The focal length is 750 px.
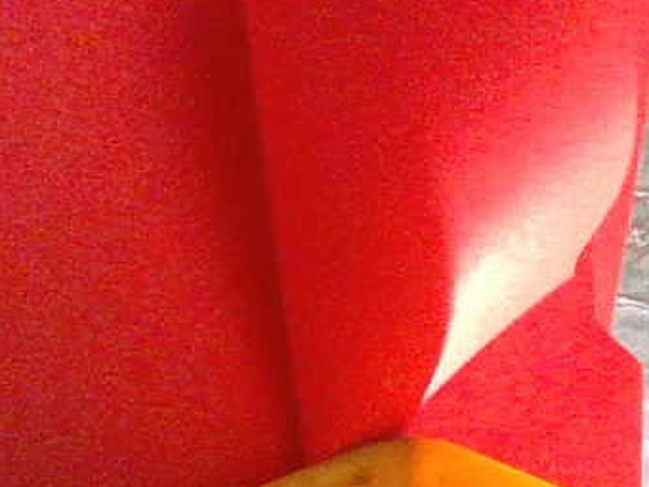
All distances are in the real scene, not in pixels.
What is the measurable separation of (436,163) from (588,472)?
0.219 feet

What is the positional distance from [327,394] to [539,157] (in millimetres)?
36

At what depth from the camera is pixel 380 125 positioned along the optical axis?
70 millimetres

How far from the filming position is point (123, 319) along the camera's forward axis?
0.06 m

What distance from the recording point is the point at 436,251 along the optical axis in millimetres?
79

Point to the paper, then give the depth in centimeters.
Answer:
[56,222], 5.8 centimeters

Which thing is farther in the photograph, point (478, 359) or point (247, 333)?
point (478, 359)

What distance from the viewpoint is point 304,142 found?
0.222 feet

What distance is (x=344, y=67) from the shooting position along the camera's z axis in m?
0.07

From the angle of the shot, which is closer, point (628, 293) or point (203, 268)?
point (203, 268)

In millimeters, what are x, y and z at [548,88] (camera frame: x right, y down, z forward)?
(25, -17, 80)

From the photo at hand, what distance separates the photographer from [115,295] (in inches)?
2.47

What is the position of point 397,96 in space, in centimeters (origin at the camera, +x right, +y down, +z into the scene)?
(0.7, -1.4, 6.9)

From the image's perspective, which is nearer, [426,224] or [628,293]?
[426,224]

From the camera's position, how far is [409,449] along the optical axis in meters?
0.09

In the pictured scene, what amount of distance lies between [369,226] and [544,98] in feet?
0.08

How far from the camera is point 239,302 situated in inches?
2.74
